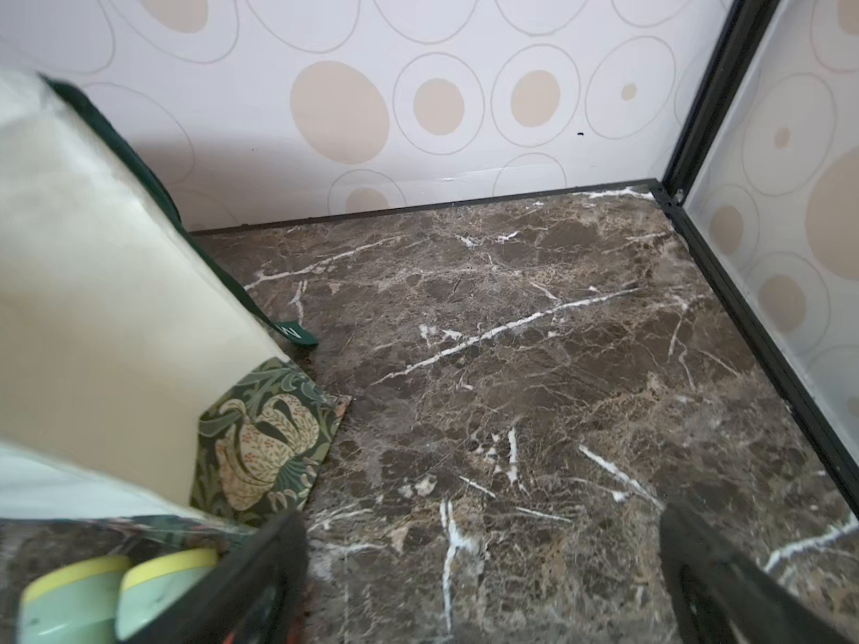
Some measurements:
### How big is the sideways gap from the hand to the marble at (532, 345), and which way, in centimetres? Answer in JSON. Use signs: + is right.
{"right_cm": 4.5}

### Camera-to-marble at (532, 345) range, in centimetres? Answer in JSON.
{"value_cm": 34.2}

